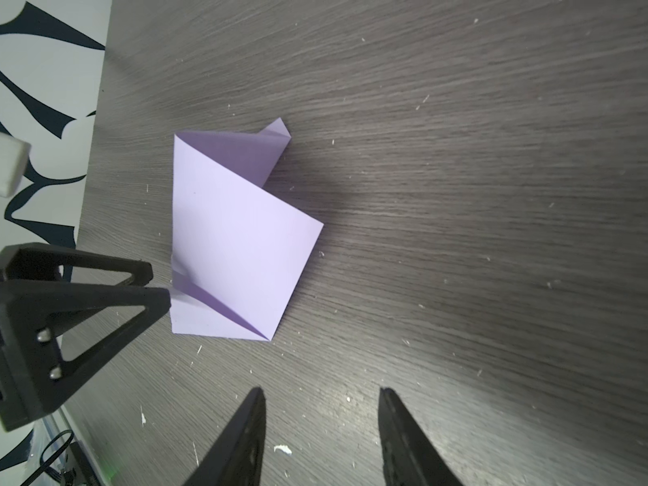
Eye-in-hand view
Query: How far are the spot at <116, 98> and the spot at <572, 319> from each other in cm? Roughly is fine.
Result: 58 cm
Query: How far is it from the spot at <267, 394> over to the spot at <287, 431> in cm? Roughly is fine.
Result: 3 cm
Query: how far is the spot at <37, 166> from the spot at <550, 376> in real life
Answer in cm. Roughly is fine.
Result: 72 cm
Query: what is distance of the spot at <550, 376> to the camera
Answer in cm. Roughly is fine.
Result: 11 cm
